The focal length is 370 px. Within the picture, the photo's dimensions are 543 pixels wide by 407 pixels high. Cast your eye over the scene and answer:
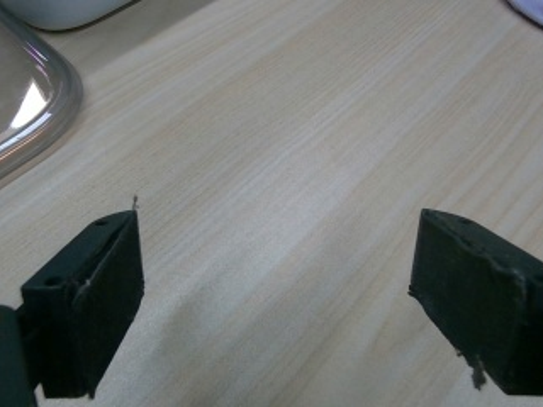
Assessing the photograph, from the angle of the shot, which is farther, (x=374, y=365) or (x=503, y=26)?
(x=503, y=26)

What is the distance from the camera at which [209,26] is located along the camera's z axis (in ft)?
0.650

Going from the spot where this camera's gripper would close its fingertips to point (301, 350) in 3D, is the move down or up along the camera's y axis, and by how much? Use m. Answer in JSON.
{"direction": "down", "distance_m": 0.039}

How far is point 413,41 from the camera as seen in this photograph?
19.8 cm

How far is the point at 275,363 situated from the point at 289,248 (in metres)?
0.040

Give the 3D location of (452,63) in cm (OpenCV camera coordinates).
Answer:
(9.1, -7.1, 19.0)

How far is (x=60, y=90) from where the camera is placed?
0.165 m

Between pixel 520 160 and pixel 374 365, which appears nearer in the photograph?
pixel 374 365

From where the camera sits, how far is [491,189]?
0.502ft

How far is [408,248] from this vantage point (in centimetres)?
13.8

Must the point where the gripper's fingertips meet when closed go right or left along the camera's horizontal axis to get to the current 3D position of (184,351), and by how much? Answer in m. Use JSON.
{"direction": "left", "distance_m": 0.031}

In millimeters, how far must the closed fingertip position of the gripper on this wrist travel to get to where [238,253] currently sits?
27

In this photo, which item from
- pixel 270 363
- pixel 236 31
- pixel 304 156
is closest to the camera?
pixel 270 363

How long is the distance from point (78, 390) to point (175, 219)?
80 millimetres

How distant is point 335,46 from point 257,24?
0.044 metres

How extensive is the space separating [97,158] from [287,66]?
0.101 metres

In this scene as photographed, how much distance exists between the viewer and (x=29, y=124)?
157mm

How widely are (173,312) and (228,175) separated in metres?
0.058

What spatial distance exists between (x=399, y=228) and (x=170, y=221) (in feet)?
0.285

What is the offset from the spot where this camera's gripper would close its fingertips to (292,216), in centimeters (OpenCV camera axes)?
(0.5, -0.3, 2.9)

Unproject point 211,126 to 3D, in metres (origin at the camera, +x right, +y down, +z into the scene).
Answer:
(-0.027, -0.034, 0.163)

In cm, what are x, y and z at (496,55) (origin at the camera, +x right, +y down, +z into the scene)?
(11.5, -7.6, 19.5)

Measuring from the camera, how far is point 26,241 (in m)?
0.131

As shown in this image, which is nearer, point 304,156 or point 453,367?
point 453,367

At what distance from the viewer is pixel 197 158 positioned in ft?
0.505

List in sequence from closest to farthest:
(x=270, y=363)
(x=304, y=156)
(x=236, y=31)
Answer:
(x=270, y=363), (x=304, y=156), (x=236, y=31)

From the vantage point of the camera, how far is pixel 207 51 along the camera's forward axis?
0.188 metres
